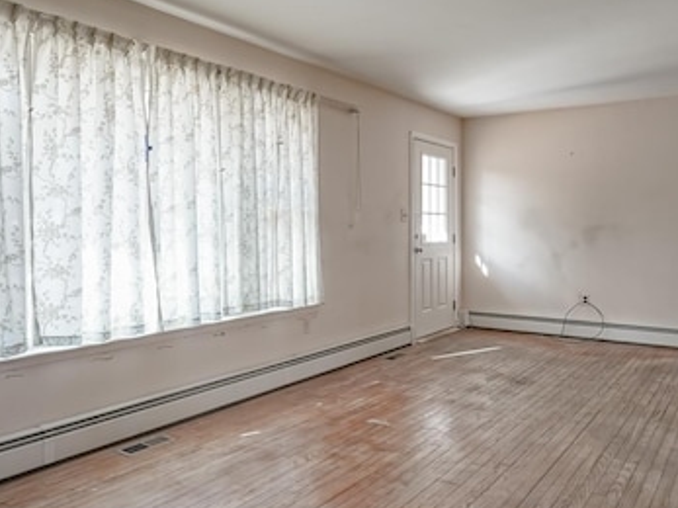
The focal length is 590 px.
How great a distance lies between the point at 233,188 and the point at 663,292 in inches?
176

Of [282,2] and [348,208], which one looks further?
[348,208]

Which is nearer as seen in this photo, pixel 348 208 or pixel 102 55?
pixel 102 55

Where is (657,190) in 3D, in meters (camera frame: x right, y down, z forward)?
(3.29, -0.65, 5.87)

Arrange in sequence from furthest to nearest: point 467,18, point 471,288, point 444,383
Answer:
point 471,288, point 444,383, point 467,18

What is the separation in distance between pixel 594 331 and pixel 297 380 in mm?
3460

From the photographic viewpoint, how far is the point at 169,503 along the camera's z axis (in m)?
2.71

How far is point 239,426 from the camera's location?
3.73 metres

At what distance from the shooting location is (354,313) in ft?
17.8

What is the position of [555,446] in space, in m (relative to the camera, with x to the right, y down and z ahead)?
(1.22, 1.07, 3.19)

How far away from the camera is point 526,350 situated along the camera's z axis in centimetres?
576

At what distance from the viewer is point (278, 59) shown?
4603 mm

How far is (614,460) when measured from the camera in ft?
9.78

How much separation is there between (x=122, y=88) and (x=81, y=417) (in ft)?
6.04

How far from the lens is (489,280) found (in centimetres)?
705

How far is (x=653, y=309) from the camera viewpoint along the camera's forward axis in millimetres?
5894

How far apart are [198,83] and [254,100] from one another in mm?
522

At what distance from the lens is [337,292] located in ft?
17.1

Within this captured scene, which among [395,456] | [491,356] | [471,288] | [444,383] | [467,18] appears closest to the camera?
[395,456]

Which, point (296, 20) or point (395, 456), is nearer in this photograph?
point (395, 456)

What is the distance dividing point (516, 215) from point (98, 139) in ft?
15.8

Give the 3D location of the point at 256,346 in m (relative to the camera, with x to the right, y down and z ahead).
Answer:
(-0.59, 0.69, 4.42)

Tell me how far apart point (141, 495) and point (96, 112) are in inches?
79.4
